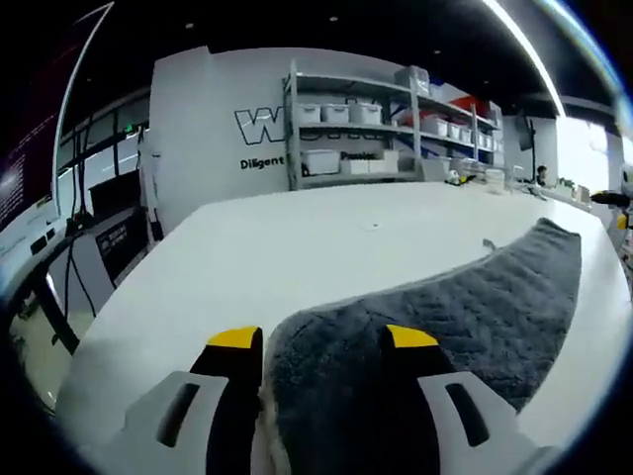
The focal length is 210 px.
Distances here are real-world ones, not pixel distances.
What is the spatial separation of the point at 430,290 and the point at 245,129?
8.530 feet

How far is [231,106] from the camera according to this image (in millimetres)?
1991

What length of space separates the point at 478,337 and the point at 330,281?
167 mm

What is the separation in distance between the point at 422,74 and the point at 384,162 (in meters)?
1.537

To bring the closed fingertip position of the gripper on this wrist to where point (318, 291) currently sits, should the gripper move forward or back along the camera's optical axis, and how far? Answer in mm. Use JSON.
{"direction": "forward", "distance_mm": 96}

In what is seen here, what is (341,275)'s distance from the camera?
24.8 centimetres

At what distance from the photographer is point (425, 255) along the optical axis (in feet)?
0.910

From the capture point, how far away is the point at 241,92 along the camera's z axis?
197.2 centimetres

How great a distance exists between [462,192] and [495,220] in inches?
19.56

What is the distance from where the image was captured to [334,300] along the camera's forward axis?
20.4cm

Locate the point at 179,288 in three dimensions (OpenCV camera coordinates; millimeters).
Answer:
(-185, 67, 224)

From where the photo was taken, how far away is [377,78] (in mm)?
2431

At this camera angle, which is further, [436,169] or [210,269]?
[436,169]

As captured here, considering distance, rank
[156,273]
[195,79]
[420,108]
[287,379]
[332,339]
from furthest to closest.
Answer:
[420,108], [195,79], [156,273], [332,339], [287,379]

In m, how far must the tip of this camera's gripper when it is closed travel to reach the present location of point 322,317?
0.038

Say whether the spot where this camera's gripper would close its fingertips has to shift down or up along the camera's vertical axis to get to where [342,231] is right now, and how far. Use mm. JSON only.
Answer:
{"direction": "up", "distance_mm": 62}

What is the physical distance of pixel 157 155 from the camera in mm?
1721

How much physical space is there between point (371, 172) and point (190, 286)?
235.8cm

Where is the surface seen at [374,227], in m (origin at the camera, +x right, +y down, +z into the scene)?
(0.106, -0.020, 0.405)

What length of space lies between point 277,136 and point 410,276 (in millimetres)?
2538

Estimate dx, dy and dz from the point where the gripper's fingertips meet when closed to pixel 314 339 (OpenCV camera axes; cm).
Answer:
(-0.2, 2.3, 1.4)

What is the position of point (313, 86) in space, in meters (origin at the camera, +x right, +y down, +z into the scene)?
(-0.089, -1.778, 2.019)

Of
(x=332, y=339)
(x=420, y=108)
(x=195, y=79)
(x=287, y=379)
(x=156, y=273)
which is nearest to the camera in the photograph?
(x=287, y=379)

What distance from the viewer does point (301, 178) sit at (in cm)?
200.3

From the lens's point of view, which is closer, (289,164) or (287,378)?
(287,378)

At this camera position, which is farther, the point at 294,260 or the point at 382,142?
the point at 382,142

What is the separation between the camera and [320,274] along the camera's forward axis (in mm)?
252
